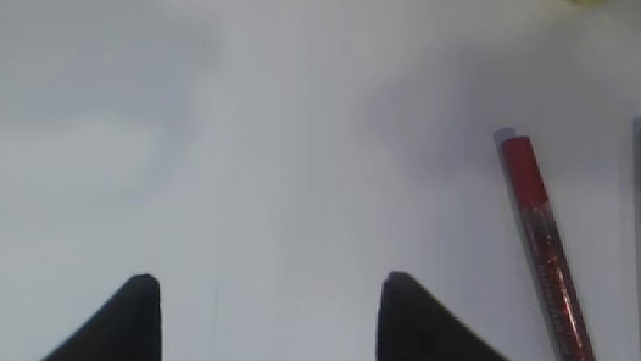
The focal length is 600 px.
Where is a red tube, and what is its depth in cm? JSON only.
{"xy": [540, 228], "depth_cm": 28.4}
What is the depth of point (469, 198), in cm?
29.3
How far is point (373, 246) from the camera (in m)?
0.29
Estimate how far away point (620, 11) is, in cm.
30.2
